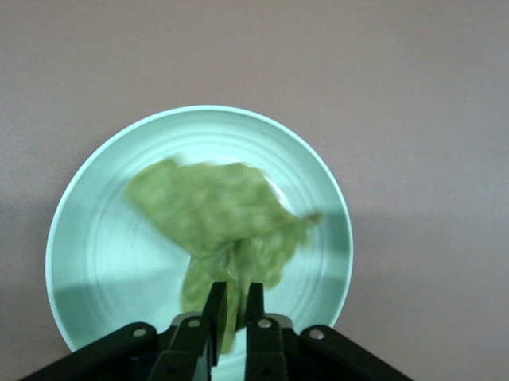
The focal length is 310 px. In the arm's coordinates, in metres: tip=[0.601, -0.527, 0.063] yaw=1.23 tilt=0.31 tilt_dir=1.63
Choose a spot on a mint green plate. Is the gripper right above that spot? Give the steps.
Mint green plate: at (115, 273)
Spot straight below the gripper: (237, 310)
Offset right in the picture ≈ -0.069 m
Offset up in the picture ≈ 0.014 m
Picture right, in the arm's axes = (cos(yaw), sin(yaw)) = (cos(1.23), sin(1.23)) = (0.334, 0.942)
Picture up, in the arm's axes = (-sin(yaw), cos(yaw)) = (-0.942, 0.334)
Move = offset right × picture right + offset up × picture up = -0.069 × (0.334, 0.942) + 0.014 × (-0.942, 0.334) = (-0.036, -0.060) m
Goal = tip + move = (0.601, -0.527) + (-0.036, -0.060) = (0.565, -0.587) m
Length of the move = √((-0.036)² + (-0.060)²) = 0.070 m
Lined up (within 0.02 m)? 0.070 ≥ 0.02, so no
